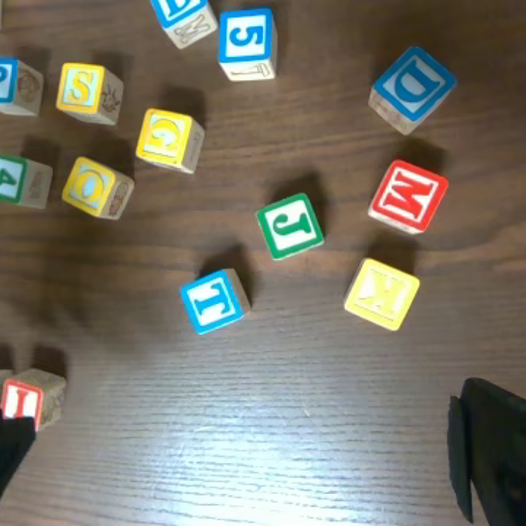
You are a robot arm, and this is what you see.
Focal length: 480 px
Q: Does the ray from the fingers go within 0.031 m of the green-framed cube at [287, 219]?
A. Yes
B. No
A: B
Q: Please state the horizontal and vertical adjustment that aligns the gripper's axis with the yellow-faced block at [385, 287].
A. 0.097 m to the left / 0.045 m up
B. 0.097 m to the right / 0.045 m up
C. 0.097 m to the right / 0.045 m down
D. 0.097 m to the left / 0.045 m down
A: C
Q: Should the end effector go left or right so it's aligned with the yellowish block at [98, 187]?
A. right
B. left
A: B
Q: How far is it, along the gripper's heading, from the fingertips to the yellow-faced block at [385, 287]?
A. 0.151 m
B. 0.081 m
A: A
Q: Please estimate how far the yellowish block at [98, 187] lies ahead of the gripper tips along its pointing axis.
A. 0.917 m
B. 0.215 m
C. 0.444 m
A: B
